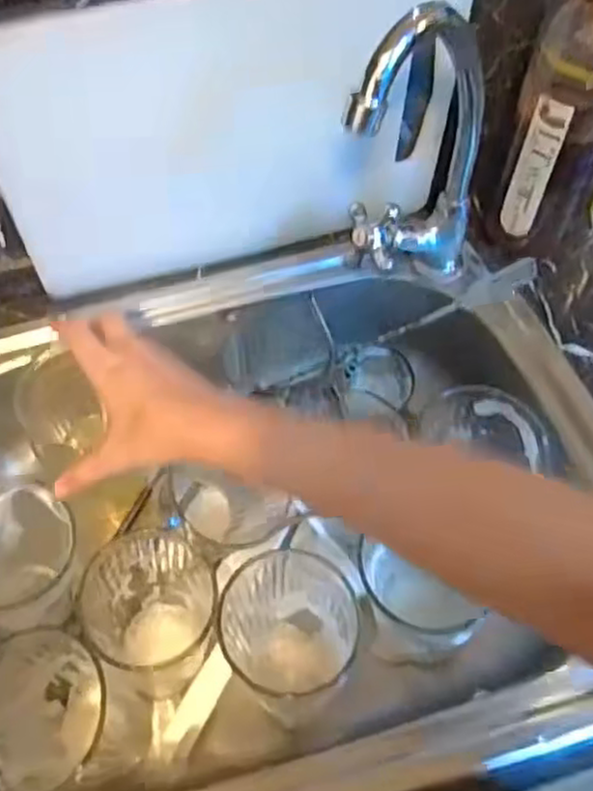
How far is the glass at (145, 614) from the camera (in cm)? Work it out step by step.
Edges: (147, 529), (148, 698)
Physical size ≈ 12.5 cm
Apparent size = √((148 − 147)² + (698 − 529)²) = 169 px
Focal length ≈ 700 px
Distance = focal length × physical size ÷ apparent size = 700 × 12.5 ÷ 169 = 51.8 cm
